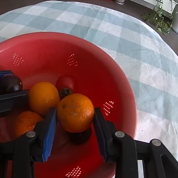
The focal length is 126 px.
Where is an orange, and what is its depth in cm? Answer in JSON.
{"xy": [75, 112], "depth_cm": 10.5}
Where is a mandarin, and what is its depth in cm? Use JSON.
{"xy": [27, 124], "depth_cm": 11.3}
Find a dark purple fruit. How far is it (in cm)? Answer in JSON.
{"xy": [11, 84], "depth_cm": 11.5}
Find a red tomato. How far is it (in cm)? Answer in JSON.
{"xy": [66, 82], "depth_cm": 15.3}
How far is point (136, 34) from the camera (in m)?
0.279
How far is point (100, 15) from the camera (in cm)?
31.4
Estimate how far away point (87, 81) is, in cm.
16.5
